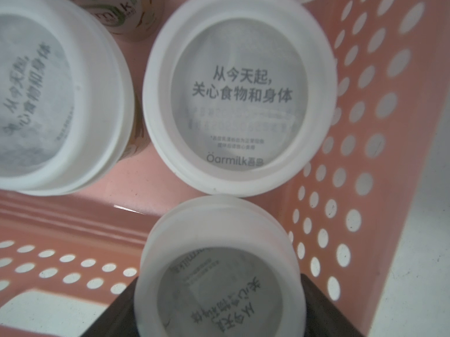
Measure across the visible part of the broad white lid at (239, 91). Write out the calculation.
Actual size ≈ 7.0 cm
Edge pixels: (143, 83), (335, 100)
Apparent size = √((335 − 143)² + (100 − 83)²) = 193 px
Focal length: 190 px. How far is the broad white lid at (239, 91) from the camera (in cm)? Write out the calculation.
Depth = focal length × actual size ÷ apparent size = 190 × 7.0 ÷ 193 = 6.9 cm
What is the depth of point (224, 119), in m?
0.07
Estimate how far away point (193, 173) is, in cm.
7.6
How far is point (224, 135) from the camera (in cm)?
7.6
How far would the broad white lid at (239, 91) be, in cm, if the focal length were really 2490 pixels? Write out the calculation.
Depth = focal length × actual size ÷ apparent size = 2490 × 7.0 ÷ 193 = 90.3 cm
